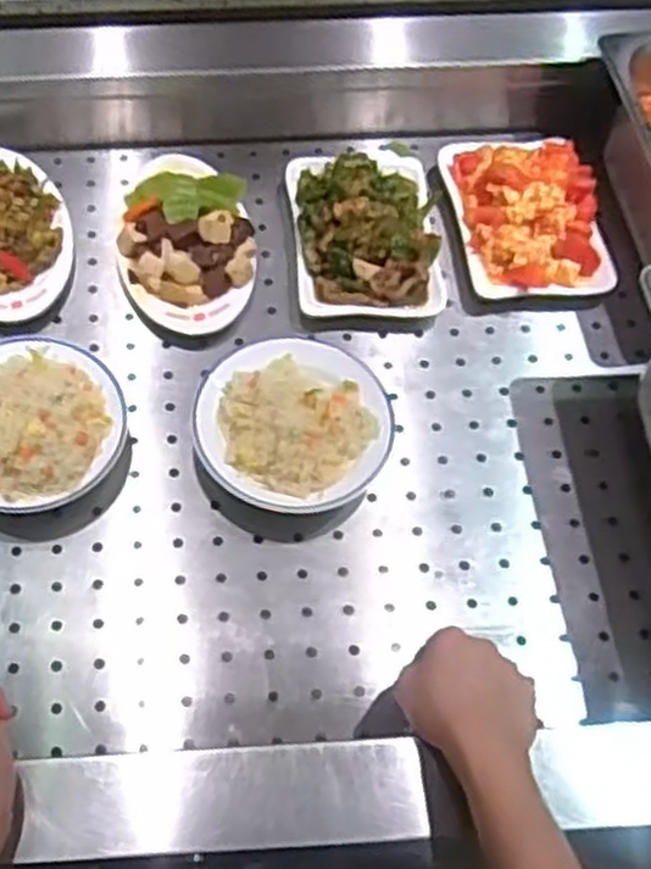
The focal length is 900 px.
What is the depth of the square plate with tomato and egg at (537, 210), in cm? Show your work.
Edges: (440, 181), (597, 181)
True size ≈ 13.3 cm
Size in pixels = 597 - 440 = 157 px
Depth = focal length * true size / size in pixels = 900 * 13.3 / 157 = 76.2 cm
